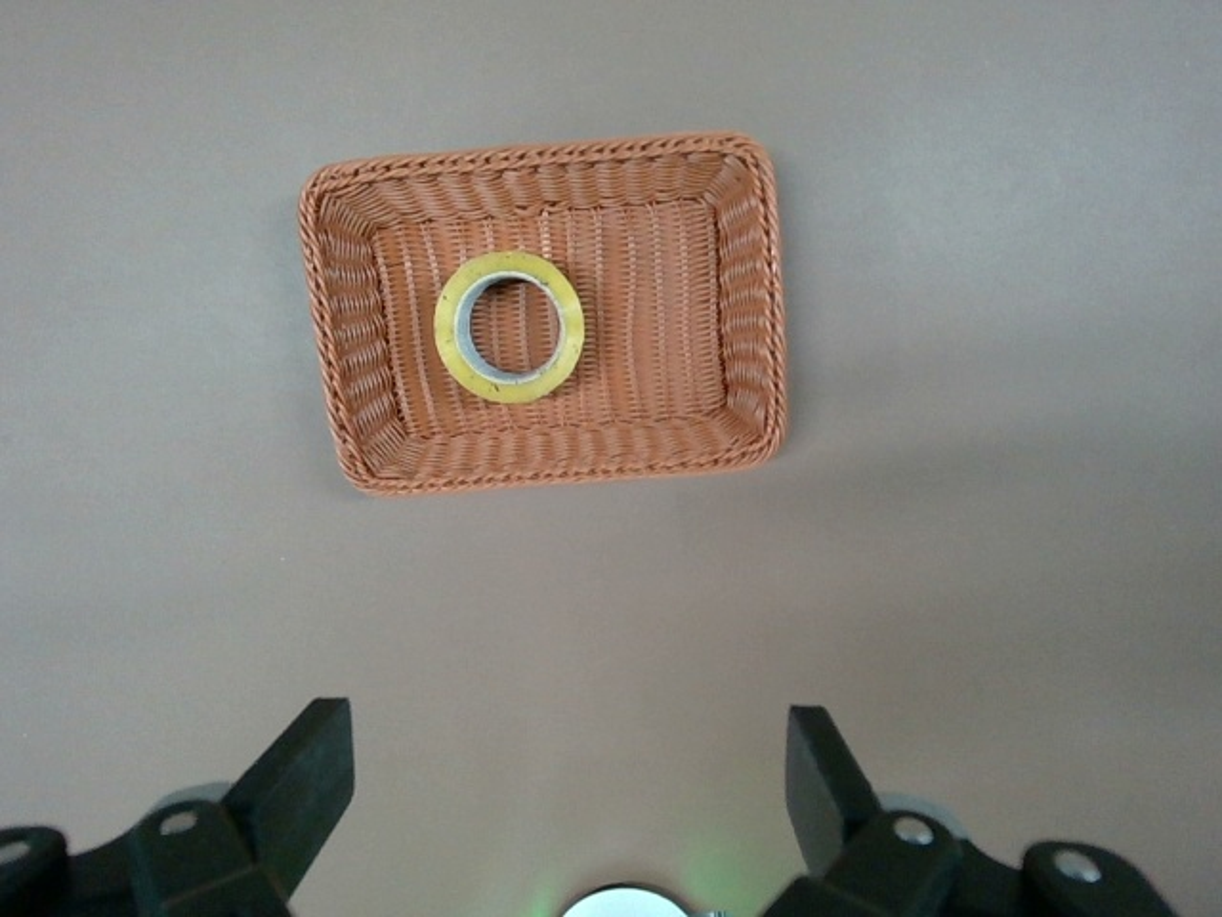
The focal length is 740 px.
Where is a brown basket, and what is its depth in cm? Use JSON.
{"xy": [659, 224], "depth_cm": 59.0}
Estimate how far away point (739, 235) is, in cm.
56.5
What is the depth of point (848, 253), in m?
0.605
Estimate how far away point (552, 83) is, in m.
0.576
